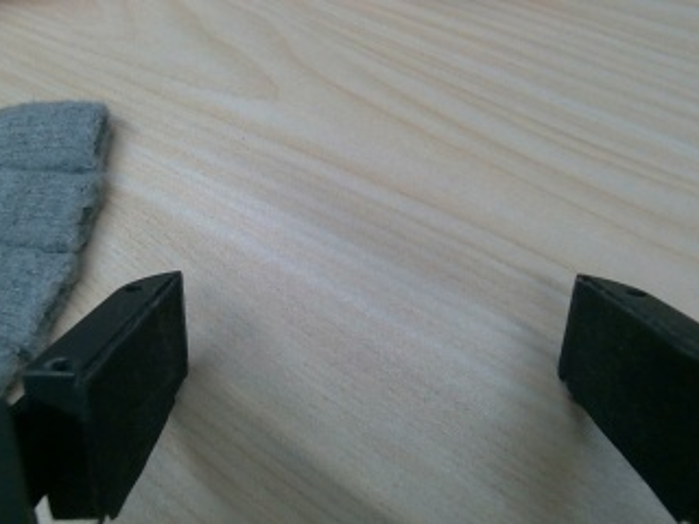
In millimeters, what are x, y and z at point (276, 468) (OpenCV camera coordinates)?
(-15, 42, 96)

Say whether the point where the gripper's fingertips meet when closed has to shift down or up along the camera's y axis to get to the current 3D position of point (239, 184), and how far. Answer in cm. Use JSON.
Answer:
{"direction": "up", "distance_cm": 2.8}

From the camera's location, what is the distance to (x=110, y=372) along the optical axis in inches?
2.45

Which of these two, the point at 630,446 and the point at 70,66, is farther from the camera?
the point at 70,66

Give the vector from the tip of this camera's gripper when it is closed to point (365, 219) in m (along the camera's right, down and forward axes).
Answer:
(0.001, -0.018, 0.012)

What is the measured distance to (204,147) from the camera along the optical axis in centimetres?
13.4

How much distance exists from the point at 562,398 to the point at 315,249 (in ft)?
0.214

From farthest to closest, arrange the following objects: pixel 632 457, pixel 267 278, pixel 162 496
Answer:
pixel 267 278
pixel 162 496
pixel 632 457

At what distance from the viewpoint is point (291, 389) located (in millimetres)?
103

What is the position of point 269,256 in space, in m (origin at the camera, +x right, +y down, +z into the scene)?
(-0.020, -0.001, 0.118)

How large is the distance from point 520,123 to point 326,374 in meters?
0.093

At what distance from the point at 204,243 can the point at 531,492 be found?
92 millimetres

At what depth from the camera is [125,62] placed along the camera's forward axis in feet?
0.495

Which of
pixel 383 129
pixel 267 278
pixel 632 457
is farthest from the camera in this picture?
pixel 383 129

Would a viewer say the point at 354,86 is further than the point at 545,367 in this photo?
Yes

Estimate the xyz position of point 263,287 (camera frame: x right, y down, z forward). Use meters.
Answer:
(-0.021, 0.006, 0.114)

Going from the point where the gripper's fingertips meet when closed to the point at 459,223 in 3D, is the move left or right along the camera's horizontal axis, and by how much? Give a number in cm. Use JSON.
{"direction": "right", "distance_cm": 2.5}

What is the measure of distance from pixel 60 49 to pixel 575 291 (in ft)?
0.560

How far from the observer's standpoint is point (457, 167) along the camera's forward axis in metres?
0.133

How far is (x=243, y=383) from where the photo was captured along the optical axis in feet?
0.340

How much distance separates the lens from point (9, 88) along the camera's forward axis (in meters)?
0.145

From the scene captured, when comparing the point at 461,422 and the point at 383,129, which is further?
the point at 383,129

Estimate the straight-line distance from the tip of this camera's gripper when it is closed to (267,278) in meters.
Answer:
0.024

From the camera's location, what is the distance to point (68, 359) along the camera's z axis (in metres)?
0.059

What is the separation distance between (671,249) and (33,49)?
201 millimetres

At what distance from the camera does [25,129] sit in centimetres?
12.3

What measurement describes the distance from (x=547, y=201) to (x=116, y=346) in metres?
0.109
